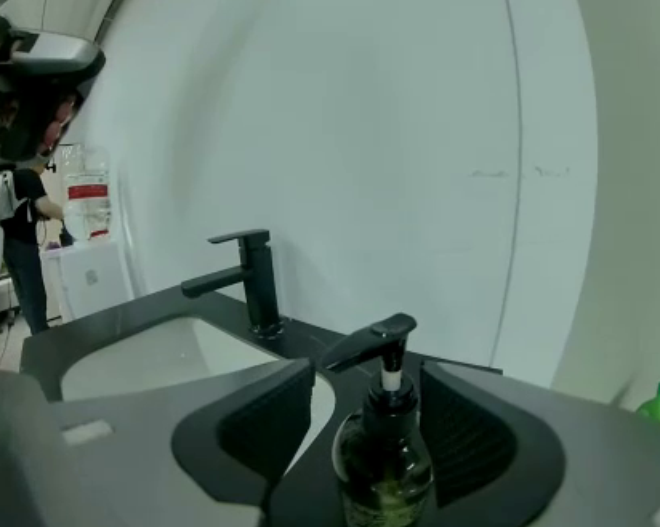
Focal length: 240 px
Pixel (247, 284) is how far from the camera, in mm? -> Approximately 430 millimeters.
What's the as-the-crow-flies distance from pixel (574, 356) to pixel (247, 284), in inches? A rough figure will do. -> Approximately 22 inches.
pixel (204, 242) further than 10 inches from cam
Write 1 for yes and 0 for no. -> 1
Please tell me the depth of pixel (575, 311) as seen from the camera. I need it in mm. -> Approximately 208 millimeters.
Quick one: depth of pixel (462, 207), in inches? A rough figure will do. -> Approximately 10 inches.
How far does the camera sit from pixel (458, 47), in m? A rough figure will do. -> Approximately 0.21 meters.
